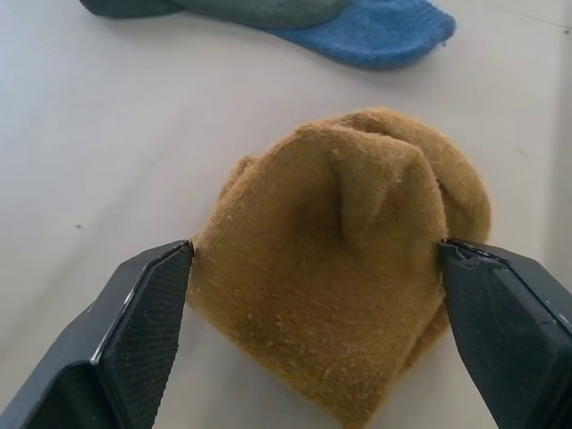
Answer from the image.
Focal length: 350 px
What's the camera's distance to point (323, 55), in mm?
Looks like 196 millimeters.
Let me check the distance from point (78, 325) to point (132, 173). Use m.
That's roughly 0.104 meters.
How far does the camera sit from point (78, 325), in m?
0.061 meters, roughly.
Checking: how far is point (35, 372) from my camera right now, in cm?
5.5 centimeters.
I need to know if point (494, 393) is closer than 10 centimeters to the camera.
yep
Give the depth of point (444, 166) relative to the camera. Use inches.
The camera is 3.9 inches from point (444, 166).
